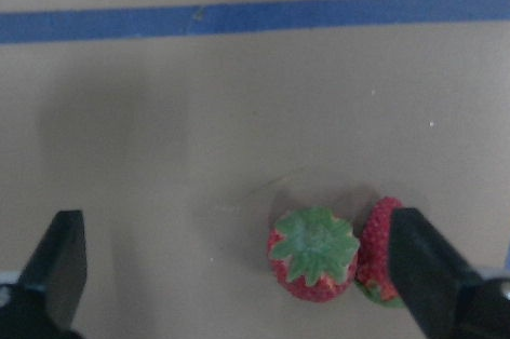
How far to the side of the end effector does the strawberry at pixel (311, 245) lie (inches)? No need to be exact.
From here, 1in to the right.
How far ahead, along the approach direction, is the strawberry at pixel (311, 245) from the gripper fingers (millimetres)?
About 7mm, forward only.
